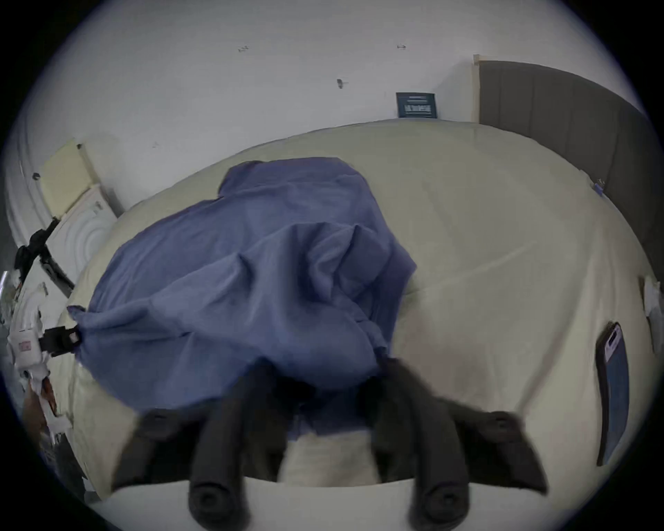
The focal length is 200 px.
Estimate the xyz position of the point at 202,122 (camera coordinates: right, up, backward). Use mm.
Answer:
(-595, 661, -614)

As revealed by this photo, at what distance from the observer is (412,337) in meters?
0.109

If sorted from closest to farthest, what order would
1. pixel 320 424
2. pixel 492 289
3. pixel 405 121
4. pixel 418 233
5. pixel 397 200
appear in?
pixel 320 424 < pixel 492 289 < pixel 418 233 < pixel 397 200 < pixel 405 121

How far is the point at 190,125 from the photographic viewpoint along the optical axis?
1.993 feet

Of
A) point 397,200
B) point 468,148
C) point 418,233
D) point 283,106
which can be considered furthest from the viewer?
point 283,106

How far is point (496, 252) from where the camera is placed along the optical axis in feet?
0.430

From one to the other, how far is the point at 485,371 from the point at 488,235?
4.85 inches

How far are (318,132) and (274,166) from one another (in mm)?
470

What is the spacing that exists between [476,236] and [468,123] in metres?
0.732

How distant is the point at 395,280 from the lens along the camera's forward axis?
0.415ft

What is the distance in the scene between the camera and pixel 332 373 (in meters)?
0.083

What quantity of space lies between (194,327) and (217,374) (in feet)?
0.138

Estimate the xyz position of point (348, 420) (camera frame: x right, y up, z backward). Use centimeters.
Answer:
(0.8, -7.6, -7.7)

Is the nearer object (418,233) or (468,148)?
(418,233)

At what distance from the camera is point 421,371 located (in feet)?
0.311

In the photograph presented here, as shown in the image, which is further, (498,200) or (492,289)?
(498,200)

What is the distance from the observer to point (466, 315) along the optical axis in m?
0.108

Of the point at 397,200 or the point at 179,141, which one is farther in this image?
the point at 179,141

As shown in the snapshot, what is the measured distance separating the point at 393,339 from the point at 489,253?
0.373 ft

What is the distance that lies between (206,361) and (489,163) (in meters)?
0.451

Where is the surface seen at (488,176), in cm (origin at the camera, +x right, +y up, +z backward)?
(23.0, 13.2, -20.8)

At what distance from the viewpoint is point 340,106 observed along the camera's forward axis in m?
0.633

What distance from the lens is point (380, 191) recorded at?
0.221 metres
